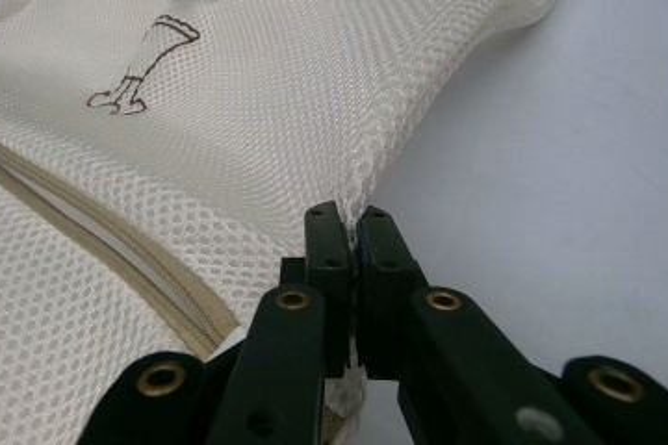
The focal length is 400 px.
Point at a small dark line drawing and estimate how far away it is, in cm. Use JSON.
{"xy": [171, 34], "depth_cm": 22.6}
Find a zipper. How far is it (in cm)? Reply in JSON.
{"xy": [188, 305], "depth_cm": 11.6}
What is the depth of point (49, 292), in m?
0.146
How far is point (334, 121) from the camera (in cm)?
17.1
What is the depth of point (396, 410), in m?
0.126
